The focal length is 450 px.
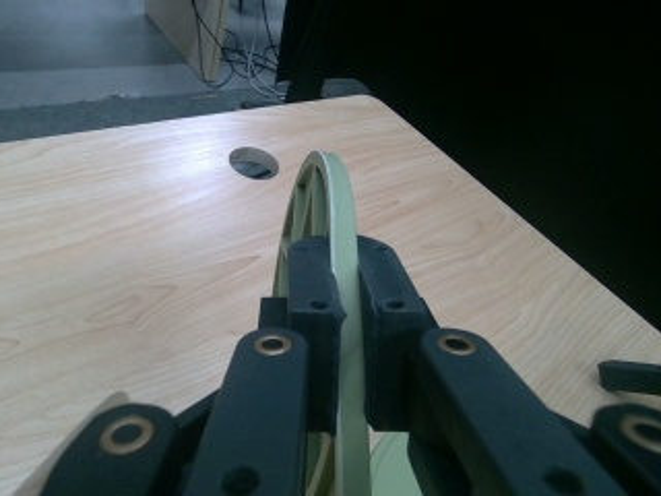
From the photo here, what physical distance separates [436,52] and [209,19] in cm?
79.9

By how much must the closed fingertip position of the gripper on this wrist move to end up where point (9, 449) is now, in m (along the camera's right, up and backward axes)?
(-0.159, -0.094, -0.093)

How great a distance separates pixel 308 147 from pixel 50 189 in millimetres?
252

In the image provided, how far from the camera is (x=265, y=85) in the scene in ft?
5.531

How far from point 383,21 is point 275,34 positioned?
0.694m

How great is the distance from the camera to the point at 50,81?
130.2 centimetres

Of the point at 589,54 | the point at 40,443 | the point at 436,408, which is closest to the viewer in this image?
the point at 436,408

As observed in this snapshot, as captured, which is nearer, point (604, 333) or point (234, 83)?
point (604, 333)

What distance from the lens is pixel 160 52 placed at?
1.629 metres

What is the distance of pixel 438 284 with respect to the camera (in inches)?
15.63

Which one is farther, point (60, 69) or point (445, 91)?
point (60, 69)

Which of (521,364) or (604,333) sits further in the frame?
(604,333)

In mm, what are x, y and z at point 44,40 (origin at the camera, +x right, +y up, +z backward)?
(-989, 720, -1446)

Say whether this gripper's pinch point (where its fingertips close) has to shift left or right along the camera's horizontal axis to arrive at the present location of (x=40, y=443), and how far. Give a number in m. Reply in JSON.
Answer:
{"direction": "left", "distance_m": 0.147}

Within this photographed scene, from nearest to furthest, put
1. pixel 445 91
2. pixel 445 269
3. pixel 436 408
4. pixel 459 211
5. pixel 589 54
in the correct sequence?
pixel 436 408 < pixel 445 269 < pixel 459 211 < pixel 589 54 < pixel 445 91

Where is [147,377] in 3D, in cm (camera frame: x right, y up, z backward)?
(-10.8, -7.6, -25.4)

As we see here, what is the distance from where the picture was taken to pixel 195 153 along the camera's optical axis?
1.334 feet

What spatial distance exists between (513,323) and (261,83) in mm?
1530

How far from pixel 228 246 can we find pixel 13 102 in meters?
1.252

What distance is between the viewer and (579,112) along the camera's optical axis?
878mm

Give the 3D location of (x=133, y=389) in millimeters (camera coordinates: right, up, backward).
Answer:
(-113, -81, -247)

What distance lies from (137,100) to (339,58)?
65.8 cm

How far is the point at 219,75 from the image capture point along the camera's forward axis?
164.7cm

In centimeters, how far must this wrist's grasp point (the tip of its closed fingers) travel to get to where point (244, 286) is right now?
22.1

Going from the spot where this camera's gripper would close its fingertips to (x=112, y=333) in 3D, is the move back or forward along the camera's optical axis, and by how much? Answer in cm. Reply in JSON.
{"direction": "forward", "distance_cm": 15.1}

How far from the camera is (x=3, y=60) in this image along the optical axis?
51.16 inches

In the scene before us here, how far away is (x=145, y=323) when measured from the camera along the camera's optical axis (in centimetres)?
27.6
